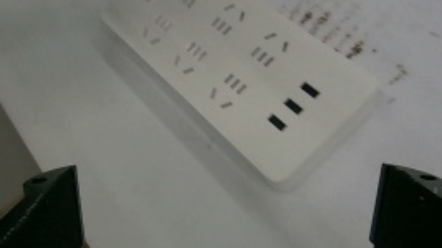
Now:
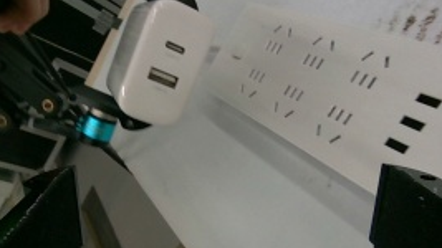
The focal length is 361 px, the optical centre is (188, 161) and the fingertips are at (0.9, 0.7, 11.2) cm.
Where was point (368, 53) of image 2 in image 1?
[271, 34]
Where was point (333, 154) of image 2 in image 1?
[222, 119]
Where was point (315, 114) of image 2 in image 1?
[213, 78]
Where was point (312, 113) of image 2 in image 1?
[210, 75]
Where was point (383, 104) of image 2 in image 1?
[273, 84]
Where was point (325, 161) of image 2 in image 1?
[214, 123]
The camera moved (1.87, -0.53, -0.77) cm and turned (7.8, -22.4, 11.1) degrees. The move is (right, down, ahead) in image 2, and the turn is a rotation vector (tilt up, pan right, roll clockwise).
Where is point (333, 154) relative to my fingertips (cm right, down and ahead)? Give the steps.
In image 1: (222, 119)
Lens distortion: small
With the camera's turn undone = (222, 119) rotated by (-7.8, 22.4, -11.1) degrees = (371, 145)
Disparity in x = 371 − 333 = 38 px
Pixels from centre = 371 − 188 = 183 px
Depth = (focal length × move right − pixels from centre × move ahead) ÷ disparity = (361 × 1.87 − 183 × (-0.77)) ÷ 38 = (675.07 − (-140.91)) ÷ 38 = 815.98 ÷ 38 = 21.5 cm
Right of the camera = (x − centre x) × depth ÷ focal length = (333 − 188) × 21.5 ÷ 361 = 8.6 cm
Down from the camera = (y − centre y) × depth ÷ focal length = (154 − 161) × 21.5 ÷ 361 = -0.4 cm
From the fingertips = (right, down, depth) − fingertips = (8.6, -0.4, 21.5) − (0.9, 0.7, 11.2) = (7.7, -1.1, 10.3) cm
Between the fingers? no
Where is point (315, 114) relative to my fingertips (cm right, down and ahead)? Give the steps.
In image 1: (213, 78)
Lens distortion: small
With the camera's turn undone = (213, 78) rotated by (-7.8, 22.4, -11.1) degrees = (350, 105)
Disparity in x = 350 − 315 = 35 px
Pixels from centre = 350 − 188 = 162 px
Depth = (focal length × move right − pixels from centre × move ahead) ÷ disparity = (361 × 1.87 − 162 × (-0.77)) ÷ 35 = (675.07 − (-124.74)) ÷ 35 = 799.81 ÷ 35 = 22.9 cm
Right of the camera = (x − centre x) × depth ÷ focal length = (315 − 188) × 22.9 ÷ 361 = 8.1 cm
Down from the camera = (y − centre y) × depth ÷ focal length = (114 − 161) × 22.9 ÷ 361 = -3.0 cm
From the fingertips = (right, down, depth) − fingertips = (8.1, -3.0, 22.9) − (0.9, 0.7, 11.2) = (7.2, -3.7, 11.7) cm
Between the fingers? no
